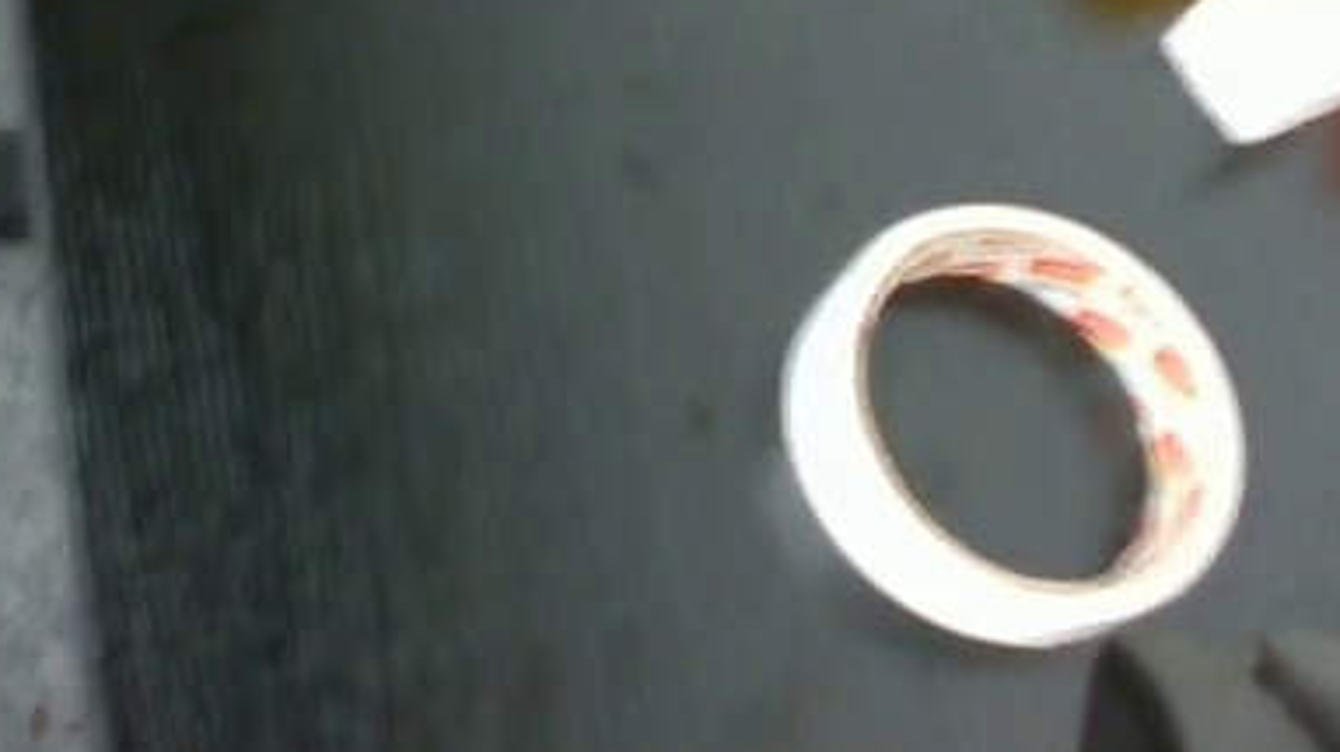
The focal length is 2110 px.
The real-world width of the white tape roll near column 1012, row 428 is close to 91 mm.
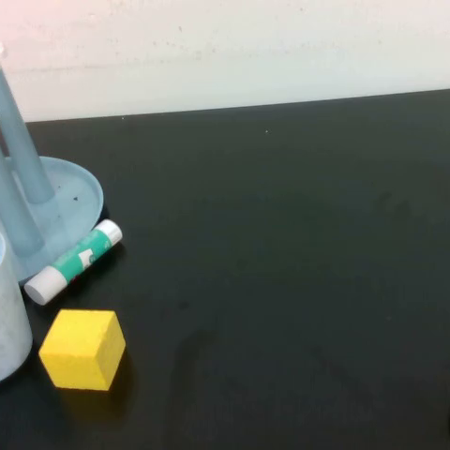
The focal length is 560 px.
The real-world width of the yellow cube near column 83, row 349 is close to 43 mm.
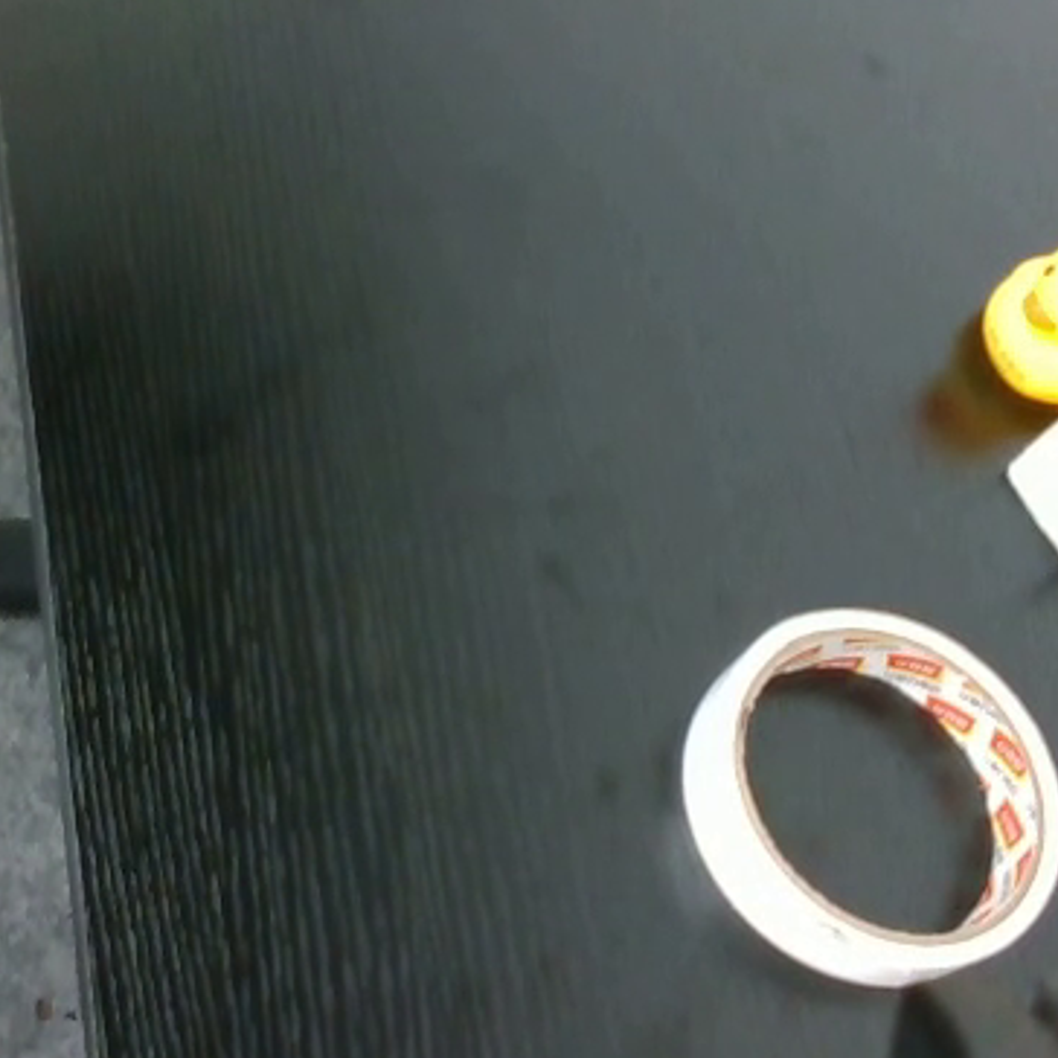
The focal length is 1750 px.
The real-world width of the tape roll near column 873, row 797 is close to 91 mm.
